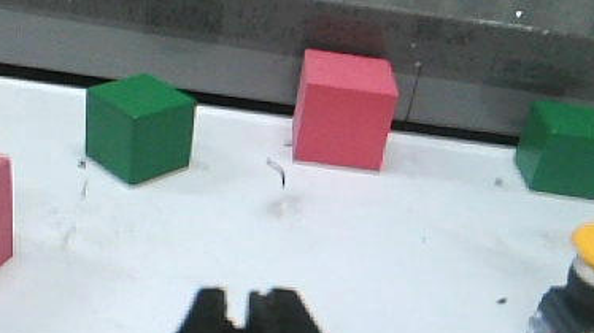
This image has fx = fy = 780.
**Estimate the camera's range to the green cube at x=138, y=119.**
44.2 centimeters

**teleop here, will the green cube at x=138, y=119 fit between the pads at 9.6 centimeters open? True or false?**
true

